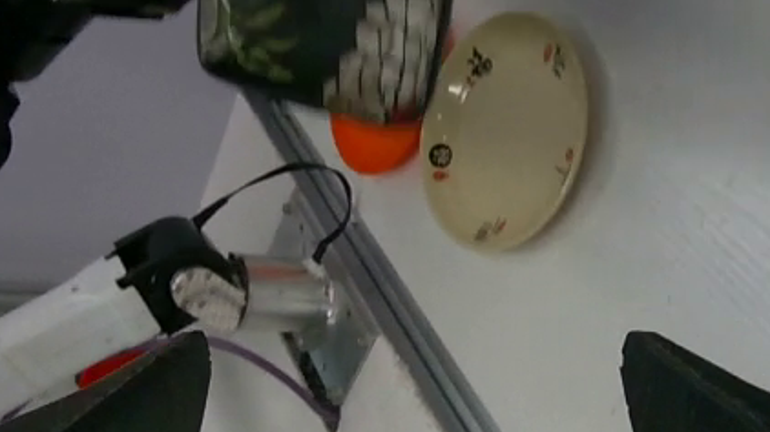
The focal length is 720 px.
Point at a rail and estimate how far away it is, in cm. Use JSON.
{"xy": [431, 358], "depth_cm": 50.3}
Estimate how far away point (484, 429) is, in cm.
45.3
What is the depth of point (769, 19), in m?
0.325
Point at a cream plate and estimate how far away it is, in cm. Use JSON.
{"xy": [515, 130], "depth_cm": 44.8}
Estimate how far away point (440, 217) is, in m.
0.483
